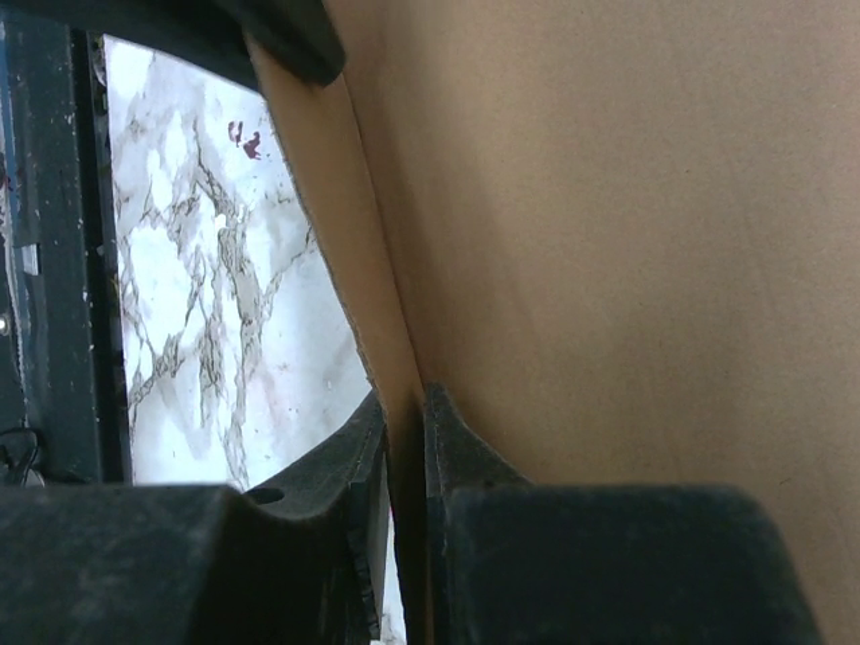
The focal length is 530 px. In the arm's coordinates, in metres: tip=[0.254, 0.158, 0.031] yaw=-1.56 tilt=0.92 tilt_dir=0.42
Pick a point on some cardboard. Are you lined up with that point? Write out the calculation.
Cardboard: pixel (586, 215)
Spot straight below the gripper: (413, 395)
Offset right in the image ≈ 0.046 m
Offset up in the image ≈ 0.049 m
Image right, in the arm's axes = (cos(yaw), sin(yaw)) = (cos(-1.56), sin(-1.56)) = (0.011, -1.000)
Image up, in the arm's axes = (-sin(yaw), cos(yaw)) = (1.000, 0.011)
Move = offset right * image right + offset up * image up = 0.046 * (0.011, -1.000) + 0.049 * (1.000, 0.011) = (0.050, -0.045) m
New position = tip + move = (0.254, 0.158) + (0.050, -0.045) = (0.304, 0.113) m
Length of the move = sqrt(0.050^2 + (-0.045)^2) = 0.067 m
Lined up (within 0.02 m)? 0.067 >= 0.02, so no
